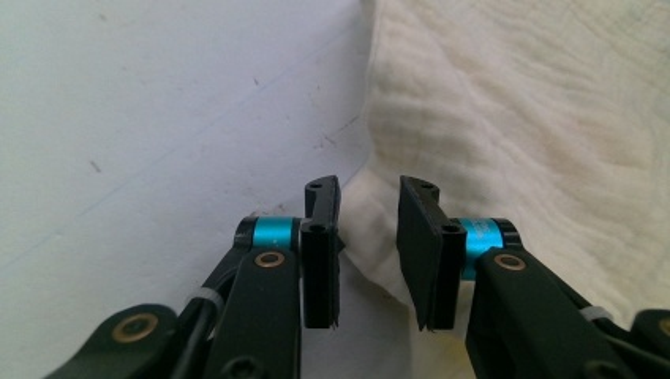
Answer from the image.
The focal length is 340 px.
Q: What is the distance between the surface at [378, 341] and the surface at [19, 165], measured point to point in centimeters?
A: 13.1 cm
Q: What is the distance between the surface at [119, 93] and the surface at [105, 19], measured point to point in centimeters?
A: 4.0 cm
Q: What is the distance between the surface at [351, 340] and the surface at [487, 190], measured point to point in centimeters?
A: 6.6 cm
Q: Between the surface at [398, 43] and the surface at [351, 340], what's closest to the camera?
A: the surface at [351, 340]
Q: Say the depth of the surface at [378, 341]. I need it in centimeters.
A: 10.6 cm
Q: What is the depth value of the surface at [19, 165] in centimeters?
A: 11.4 cm
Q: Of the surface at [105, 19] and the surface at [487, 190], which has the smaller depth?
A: the surface at [487, 190]
